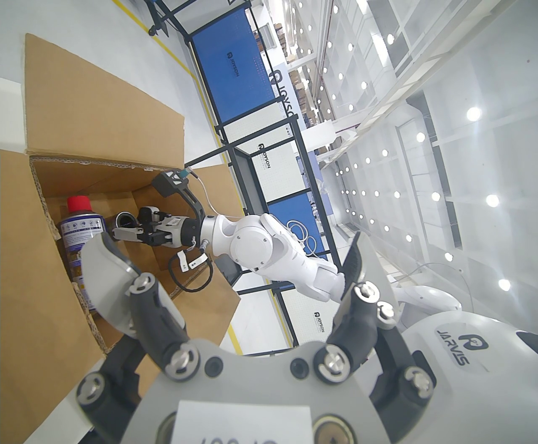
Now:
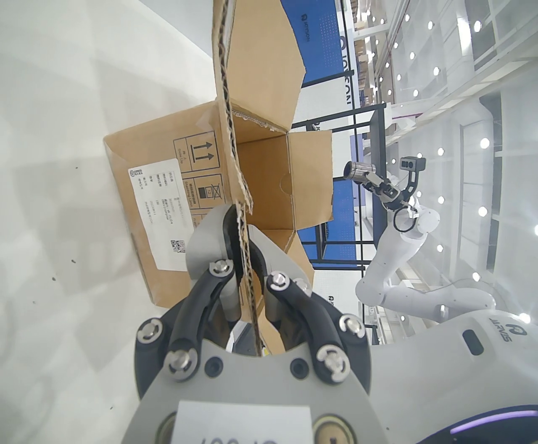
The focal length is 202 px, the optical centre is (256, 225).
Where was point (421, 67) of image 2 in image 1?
[350, 84]
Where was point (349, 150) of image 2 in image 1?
[300, 167]
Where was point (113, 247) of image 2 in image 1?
out of view
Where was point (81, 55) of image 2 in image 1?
out of view
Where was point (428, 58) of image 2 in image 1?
[354, 75]
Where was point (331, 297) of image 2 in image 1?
[317, 313]
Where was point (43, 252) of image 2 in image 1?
out of view
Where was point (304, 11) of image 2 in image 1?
[233, 51]
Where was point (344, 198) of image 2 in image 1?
[304, 212]
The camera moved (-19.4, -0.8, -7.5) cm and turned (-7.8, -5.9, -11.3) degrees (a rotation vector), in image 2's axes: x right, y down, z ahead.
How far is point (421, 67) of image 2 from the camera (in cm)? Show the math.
In image 1: (350, 84)
Lens distortion: too large to triangulate
Depth: about 398.0 cm
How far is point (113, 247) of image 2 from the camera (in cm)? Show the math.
In image 1: out of view, so can't triangulate
Depth: about 23.8 cm
